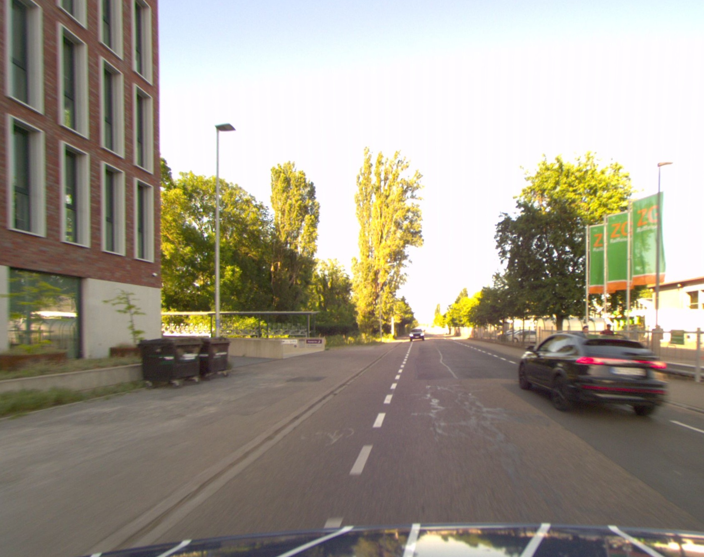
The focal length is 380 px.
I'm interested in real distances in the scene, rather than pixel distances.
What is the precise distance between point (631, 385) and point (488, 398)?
3.86 metres

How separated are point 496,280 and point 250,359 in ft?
89.3

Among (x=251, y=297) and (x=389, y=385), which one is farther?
(x=251, y=297)

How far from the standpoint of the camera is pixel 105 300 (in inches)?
562

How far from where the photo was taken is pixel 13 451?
235 inches

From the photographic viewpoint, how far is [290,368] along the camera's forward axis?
56.3 ft

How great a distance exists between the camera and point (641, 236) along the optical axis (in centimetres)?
1414

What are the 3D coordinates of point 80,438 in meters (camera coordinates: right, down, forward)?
(-4.16, 2.54, 6.51)

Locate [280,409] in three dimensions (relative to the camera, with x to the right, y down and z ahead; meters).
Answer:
(-1.43, 2.75, 8.02)

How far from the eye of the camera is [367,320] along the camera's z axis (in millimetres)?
58362

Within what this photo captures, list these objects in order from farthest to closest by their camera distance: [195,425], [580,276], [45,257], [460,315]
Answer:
[460,315]
[580,276]
[45,257]
[195,425]

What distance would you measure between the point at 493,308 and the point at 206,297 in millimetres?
32363

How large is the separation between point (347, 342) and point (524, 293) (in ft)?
65.4

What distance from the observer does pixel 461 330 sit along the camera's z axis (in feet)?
240

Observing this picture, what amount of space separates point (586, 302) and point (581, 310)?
28.1 inches

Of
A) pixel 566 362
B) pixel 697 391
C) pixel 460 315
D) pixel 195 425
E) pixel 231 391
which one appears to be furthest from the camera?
pixel 460 315

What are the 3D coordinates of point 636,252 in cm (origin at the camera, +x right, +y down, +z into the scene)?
(1173, -113, 1431)

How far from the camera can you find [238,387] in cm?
1142

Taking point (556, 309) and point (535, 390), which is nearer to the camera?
point (535, 390)

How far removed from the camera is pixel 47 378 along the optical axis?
9386 mm

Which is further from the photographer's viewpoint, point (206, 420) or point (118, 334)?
point (118, 334)

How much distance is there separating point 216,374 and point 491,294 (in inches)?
1478

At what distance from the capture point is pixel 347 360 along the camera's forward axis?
2049 cm
